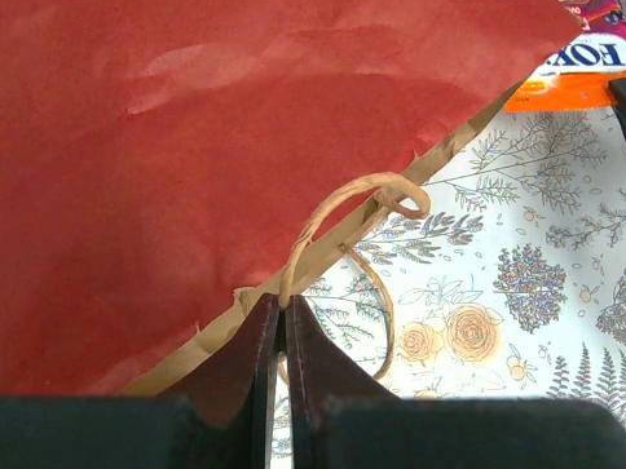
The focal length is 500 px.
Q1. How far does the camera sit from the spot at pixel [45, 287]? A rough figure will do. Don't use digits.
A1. one hundred sixty-five millimetres

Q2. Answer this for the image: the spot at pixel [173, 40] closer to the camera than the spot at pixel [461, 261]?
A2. yes

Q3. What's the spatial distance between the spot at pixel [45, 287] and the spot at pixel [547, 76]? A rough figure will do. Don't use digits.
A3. three hundred thirty-five millimetres

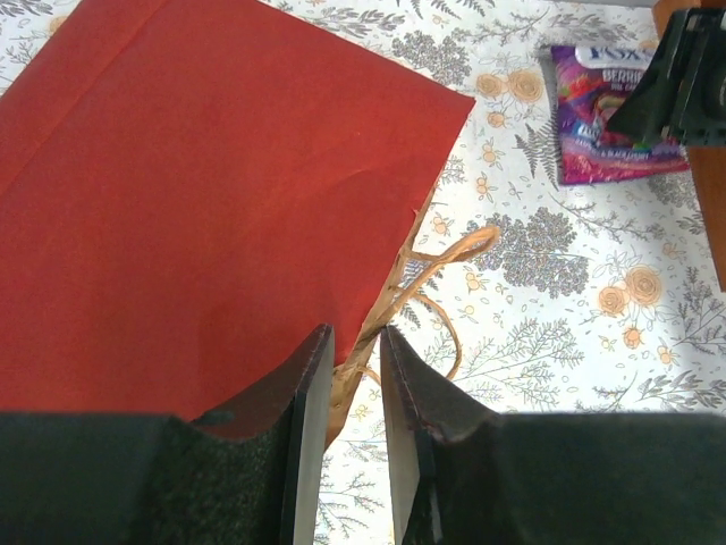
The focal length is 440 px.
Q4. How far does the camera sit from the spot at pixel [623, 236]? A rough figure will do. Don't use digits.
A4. four hundred forty-two millimetres

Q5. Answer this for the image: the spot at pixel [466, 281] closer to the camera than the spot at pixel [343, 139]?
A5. no

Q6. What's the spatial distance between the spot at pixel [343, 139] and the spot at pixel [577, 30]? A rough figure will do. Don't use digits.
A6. four hundred fourteen millimetres

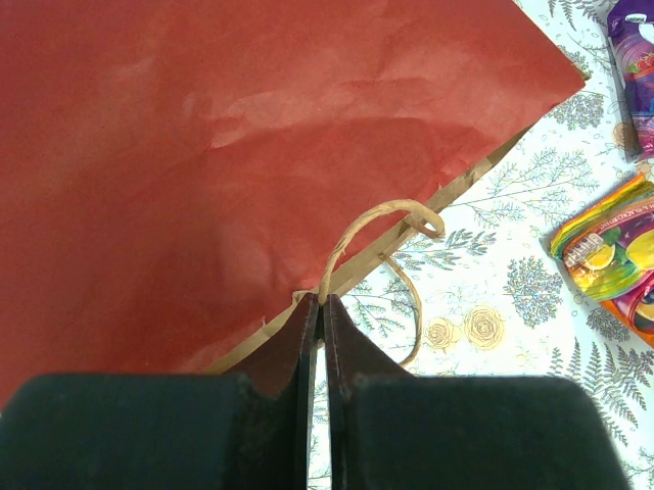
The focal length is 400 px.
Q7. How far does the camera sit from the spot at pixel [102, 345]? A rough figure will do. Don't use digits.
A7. one hundred fifty-seven millimetres

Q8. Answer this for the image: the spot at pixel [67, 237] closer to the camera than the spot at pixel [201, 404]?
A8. no

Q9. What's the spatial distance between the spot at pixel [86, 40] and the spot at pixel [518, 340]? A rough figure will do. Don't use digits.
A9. three hundred sixty-nine millimetres

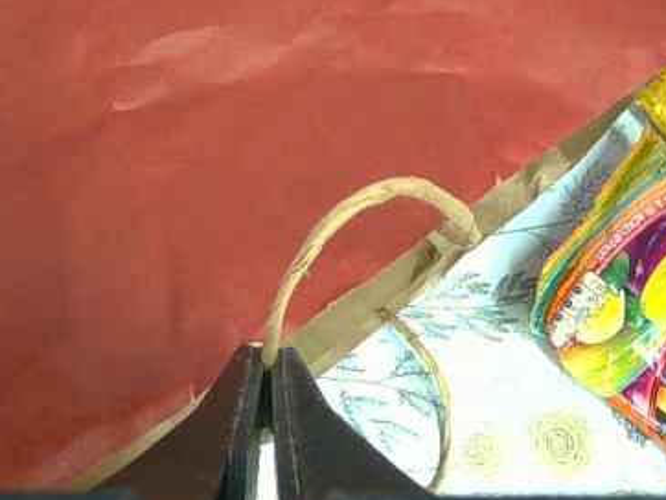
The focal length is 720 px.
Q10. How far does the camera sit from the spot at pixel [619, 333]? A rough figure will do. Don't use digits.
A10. three hundred fifty-seven millimetres

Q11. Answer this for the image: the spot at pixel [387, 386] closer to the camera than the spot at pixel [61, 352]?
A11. no

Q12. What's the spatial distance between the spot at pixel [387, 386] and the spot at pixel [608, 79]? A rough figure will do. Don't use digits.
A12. one hundred seventy-four millimetres

